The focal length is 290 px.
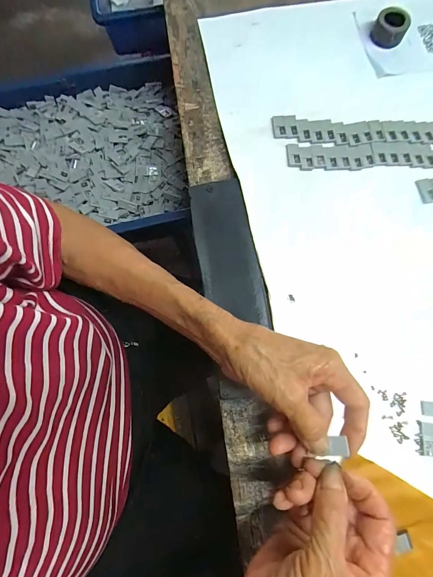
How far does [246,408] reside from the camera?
270mm

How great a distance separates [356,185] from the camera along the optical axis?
317mm

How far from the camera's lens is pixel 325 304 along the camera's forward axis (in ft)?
0.963

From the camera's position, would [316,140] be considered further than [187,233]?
No

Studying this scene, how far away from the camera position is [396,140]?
1.069 ft

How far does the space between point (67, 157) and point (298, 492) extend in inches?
20.55

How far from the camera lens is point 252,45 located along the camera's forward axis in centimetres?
36.0

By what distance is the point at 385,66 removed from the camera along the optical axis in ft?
1.169

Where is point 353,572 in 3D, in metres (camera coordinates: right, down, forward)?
(0.082, 0.169, 0.171)

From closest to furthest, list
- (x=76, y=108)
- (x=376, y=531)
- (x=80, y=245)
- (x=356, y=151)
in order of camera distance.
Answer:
(x=376, y=531)
(x=80, y=245)
(x=356, y=151)
(x=76, y=108)

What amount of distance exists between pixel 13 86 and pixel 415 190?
0.664 m

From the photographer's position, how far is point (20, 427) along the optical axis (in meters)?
0.195

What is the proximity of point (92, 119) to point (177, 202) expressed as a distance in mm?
208

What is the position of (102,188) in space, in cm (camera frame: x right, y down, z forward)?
(-17.2, -15.1, 45.2)

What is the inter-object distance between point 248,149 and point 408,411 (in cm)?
30.8

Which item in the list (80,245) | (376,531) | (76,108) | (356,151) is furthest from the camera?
(76,108)

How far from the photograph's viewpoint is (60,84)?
0.522m

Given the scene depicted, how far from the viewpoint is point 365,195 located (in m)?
0.316

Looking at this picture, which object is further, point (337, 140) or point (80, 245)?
point (337, 140)

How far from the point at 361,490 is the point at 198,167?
323 mm

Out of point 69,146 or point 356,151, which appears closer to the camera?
point 356,151

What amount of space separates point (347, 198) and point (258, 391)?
0.235 metres

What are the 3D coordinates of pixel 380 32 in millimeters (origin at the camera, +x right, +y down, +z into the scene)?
(199, -310, 355)
